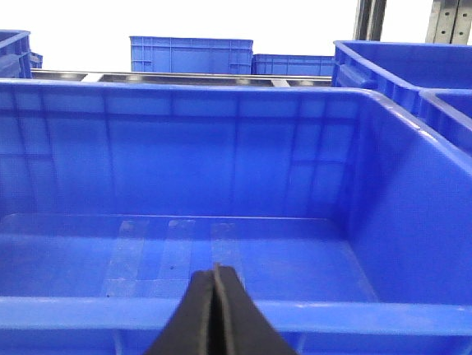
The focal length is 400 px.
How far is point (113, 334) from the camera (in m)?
0.164
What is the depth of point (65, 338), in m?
0.169
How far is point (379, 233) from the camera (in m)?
0.364
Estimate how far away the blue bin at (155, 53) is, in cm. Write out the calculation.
Physical span ≈ 30.9 cm
Edges: (132, 53), (252, 57)
Apparent span = √((252 - 132)² + (57 - 53)²) = 120 px
Distance = focal length × physical span / apparent span = 400 × 30.9 / 120 = 103.0 cm
